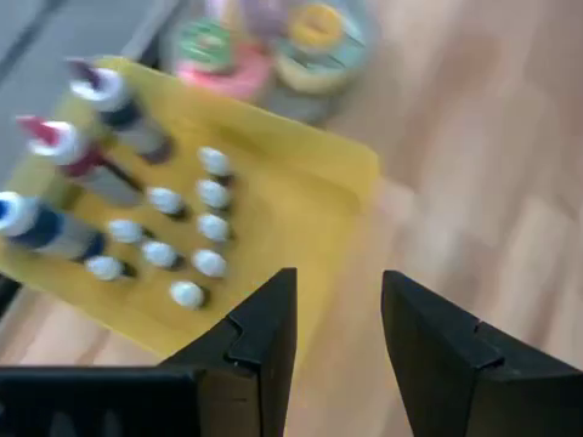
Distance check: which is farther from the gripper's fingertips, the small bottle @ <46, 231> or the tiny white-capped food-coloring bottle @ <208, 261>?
the small bottle
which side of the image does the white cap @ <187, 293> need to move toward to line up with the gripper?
right
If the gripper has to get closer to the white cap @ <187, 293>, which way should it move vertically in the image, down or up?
down
